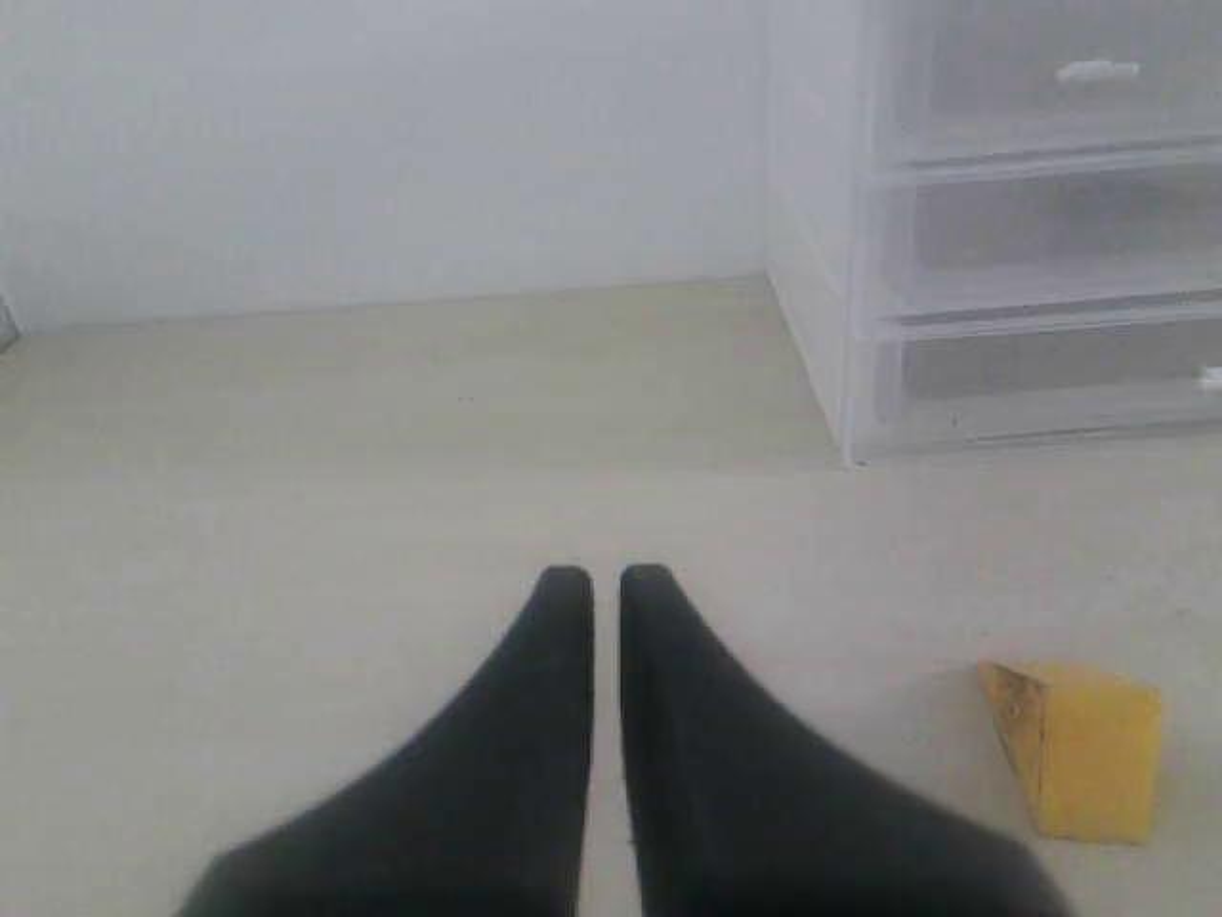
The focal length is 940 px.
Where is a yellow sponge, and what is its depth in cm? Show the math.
Location: (1079, 726)
Opposite edges: (1070, 665), (1070, 837)
Apparent span = 837 − 665 = 172 px
Actual span ≈ 5.2 cm
Distance from the camera = focal length × actual span / apparent span = 940 × 5.2 / 172 = 28.4 cm
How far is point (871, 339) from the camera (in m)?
0.428
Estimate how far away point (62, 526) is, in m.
0.466
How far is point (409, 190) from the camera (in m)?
0.623
